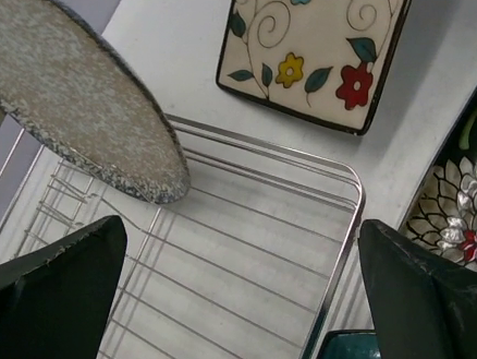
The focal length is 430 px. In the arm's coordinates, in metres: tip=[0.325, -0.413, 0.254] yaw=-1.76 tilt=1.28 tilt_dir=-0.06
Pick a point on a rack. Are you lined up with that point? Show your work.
Rack: at (225, 306)
Where the gripper would land if lowered vertically: (360, 295)
Offset right in the image ≈ -0.125 m
Offset up in the image ≈ -0.005 m
Image right, in the arm's axes = (cos(yaw), sin(yaw)) = (cos(-1.76), sin(-1.76)) = (-0.188, -0.982)
Image up, in the arm's axes = (-sin(yaw), cos(yaw)) = (0.982, -0.188)
Move = offset right × image right + offset up × image up = -0.125 × (-0.188, -0.982) + (-0.005) × (0.982, -0.188) = (0.019, 0.124) m
Goal = tip + move = (0.325, -0.413) + (0.019, 0.124) = (0.344, -0.289) m
Length of the move = √(0.019² + 0.124²) = 0.125 m
Lined up (within 0.02 m)? 0.125 ≥ 0.02, so no
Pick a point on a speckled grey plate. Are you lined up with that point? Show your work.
Speckled grey plate: at (27, 50)
Where the gripper would land if lowered vertically: (360, 295)
Offset right in the image ≈ -0.212 m
Offset up in the image ≈ 0.175 m
Image right, in the arm's axes = (cos(yaw), sin(yaw)) = (cos(-1.76), sin(-1.76)) = (-0.188, -0.982)
Image up, in the arm's axes = (-sin(yaw), cos(yaw)) = (0.982, -0.188)
Move = offset right × image right + offset up × image up = -0.212 × (-0.188, -0.982) + 0.175 × (0.982, -0.188) = (0.212, 0.175) m
Goal = tip + move = (0.325, -0.413) + (0.212, 0.175) = (0.537, -0.238) m
Length of the move = √(0.212² + 0.175²) = 0.275 m
Lined up (within 0.02 m)? 0.275 ≥ 0.02, so no
